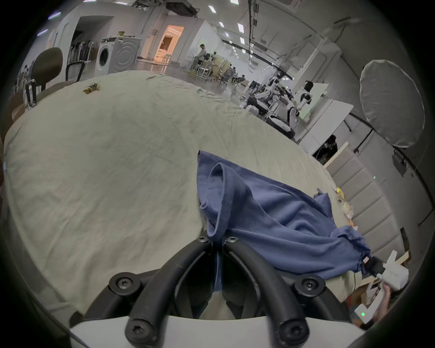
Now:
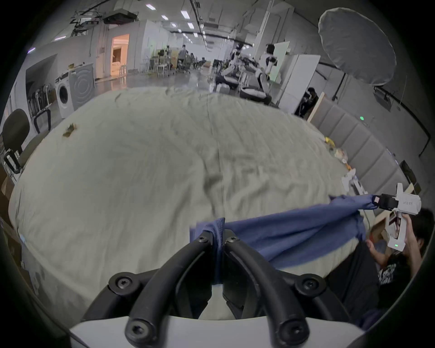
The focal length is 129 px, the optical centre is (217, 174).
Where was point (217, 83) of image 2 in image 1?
[248, 103]
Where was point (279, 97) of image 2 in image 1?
[302, 136]
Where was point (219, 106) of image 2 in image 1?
[244, 122]
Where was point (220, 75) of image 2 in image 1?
[254, 97]
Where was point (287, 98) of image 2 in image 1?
[309, 139]
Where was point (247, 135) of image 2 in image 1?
[264, 160]
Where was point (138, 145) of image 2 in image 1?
[148, 128]
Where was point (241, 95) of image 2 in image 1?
[268, 122]
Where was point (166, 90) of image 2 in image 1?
[198, 89]
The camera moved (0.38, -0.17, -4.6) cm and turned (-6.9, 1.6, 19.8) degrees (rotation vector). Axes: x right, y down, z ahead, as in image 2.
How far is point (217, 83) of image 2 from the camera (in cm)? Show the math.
Same point in image 1: (248, 103)
Lens distortion: too large to triangulate
Estimated depth: about 318.4 cm
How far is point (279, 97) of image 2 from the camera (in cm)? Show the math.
Same point in image 1: (302, 136)
Lens distortion: too large to triangulate
Estimated depth: about 299.7 cm
